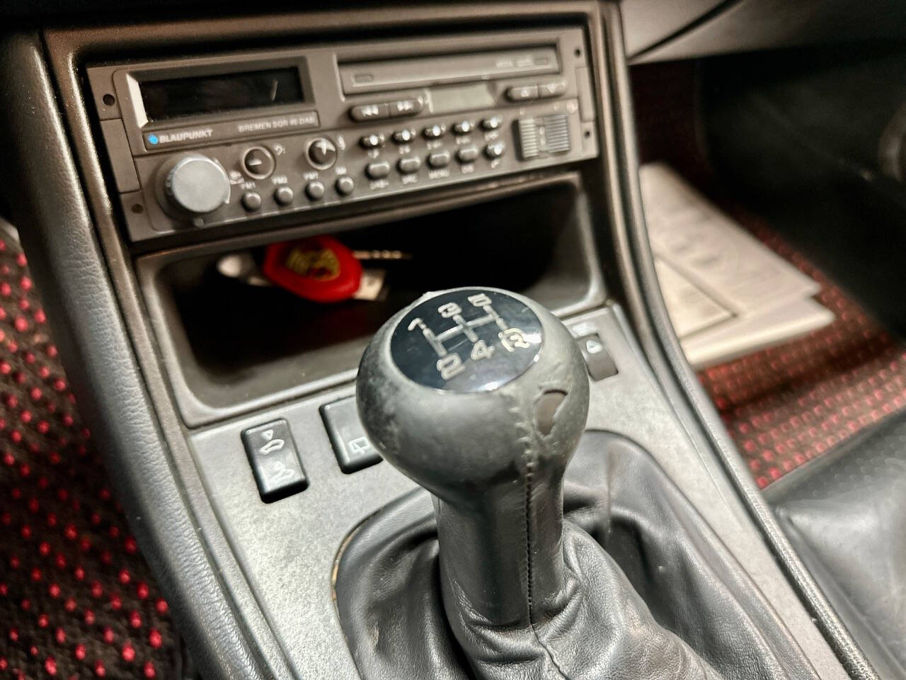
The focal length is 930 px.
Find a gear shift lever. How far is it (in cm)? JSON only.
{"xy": [482, 440], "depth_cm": 22.5}
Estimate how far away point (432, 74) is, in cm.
34.4
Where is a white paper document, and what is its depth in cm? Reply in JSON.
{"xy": [720, 275], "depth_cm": 57.8}
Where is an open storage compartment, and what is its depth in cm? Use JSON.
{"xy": [330, 338], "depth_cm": 37.9}
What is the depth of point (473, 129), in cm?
35.1
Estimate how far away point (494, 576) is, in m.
0.260
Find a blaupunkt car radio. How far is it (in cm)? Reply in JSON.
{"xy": [338, 122], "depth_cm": 33.1}
